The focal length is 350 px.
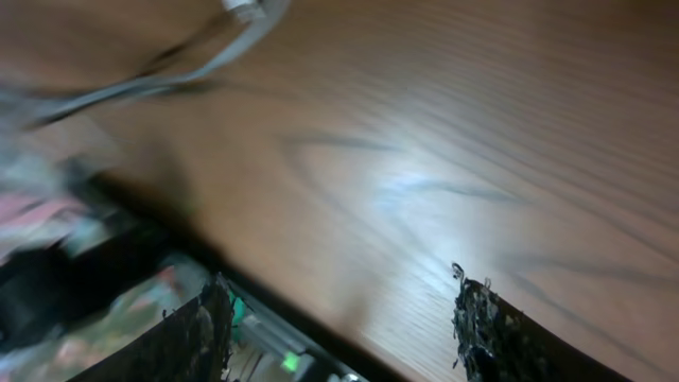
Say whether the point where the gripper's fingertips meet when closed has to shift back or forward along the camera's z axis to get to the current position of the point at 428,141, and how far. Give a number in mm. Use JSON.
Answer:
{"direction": "forward", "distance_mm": 140}

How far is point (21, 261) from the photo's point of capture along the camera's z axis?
1.031 feet

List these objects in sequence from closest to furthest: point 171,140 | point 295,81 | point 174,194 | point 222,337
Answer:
point 222,337 → point 295,81 → point 171,140 → point 174,194

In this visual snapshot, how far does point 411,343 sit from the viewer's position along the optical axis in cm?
29.6

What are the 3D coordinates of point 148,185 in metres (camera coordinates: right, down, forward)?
(-0.230, -0.005, 0.417)

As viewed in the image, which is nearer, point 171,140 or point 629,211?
point 629,211

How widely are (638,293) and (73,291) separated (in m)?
0.447

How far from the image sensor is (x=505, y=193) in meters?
0.220

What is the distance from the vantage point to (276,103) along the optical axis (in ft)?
0.937

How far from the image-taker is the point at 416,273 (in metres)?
0.272

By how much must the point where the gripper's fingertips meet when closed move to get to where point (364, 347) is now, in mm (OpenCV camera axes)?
(27, 115, 230)

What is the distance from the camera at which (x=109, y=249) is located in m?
0.378

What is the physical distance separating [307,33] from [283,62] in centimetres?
3.0

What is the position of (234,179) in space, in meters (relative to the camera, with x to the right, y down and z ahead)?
(-0.100, -0.009, 0.339)

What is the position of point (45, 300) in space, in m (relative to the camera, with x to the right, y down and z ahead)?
(-0.258, 0.099, 0.302)

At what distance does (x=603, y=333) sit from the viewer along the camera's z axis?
0.714 feet

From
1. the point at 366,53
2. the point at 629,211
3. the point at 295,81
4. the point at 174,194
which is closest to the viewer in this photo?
the point at 629,211

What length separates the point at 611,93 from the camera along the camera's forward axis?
17.9cm

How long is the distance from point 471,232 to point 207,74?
0.860 ft

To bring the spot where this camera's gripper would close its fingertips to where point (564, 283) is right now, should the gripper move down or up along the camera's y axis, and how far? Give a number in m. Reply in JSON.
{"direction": "down", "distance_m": 0.026}

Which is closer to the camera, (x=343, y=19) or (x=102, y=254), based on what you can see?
(x=343, y=19)

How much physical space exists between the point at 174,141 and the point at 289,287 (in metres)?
0.196

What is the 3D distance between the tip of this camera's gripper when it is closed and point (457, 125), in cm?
16.7

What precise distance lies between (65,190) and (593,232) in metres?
0.623

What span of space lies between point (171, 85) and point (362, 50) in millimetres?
210

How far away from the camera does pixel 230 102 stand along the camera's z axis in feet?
1.018

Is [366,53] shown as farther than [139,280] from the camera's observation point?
No
